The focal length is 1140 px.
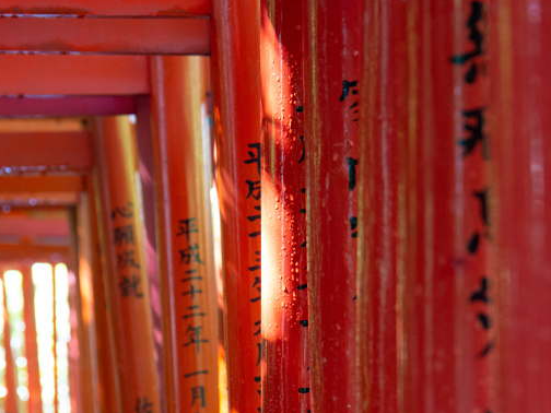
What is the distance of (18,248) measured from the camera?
17.0m

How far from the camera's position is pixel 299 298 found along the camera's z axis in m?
2.94

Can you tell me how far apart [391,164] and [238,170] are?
1.80 meters

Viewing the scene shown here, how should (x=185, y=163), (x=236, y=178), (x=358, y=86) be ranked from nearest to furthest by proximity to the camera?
(x=358, y=86), (x=236, y=178), (x=185, y=163)

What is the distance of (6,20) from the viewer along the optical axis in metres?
4.92

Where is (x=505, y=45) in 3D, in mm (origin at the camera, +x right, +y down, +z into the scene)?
(339, -238, 1718)

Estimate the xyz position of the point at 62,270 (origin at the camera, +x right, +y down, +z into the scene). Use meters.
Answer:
(-3.93, 1.18, 20.88)

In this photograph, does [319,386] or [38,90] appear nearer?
[319,386]

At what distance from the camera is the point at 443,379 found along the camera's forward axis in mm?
1809

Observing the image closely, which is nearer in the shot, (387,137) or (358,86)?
(387,137)

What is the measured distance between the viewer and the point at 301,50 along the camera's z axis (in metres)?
2.85

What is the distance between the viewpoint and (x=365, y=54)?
2.10 meters

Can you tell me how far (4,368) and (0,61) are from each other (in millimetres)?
16862

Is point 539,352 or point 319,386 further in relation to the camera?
point 319,386

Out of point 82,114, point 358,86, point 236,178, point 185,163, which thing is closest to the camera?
point 358,86

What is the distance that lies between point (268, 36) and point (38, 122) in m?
9.11

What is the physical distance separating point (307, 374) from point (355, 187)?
1.98 feet

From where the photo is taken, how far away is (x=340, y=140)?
2.57m

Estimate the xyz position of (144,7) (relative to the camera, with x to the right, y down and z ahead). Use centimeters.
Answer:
(-53, -81, 460)

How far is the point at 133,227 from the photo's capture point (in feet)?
20.7

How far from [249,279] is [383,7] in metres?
1.78

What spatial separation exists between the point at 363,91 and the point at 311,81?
0.59 m

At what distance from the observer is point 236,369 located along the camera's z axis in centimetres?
373
